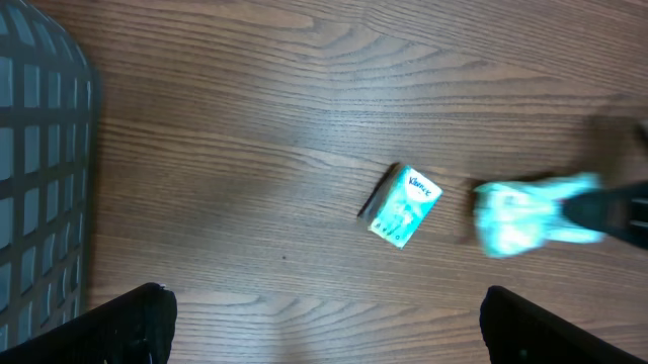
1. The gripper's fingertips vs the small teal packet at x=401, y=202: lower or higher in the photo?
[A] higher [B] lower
B
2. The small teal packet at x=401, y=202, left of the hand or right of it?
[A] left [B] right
B
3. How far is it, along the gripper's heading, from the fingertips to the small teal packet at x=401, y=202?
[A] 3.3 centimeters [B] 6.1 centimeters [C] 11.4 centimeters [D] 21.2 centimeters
D
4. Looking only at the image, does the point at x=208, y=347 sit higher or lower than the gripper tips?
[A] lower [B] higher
A
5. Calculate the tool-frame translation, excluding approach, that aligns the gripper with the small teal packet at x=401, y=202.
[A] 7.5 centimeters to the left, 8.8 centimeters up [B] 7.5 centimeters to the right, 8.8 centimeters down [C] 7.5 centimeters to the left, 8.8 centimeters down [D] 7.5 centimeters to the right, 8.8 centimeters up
B
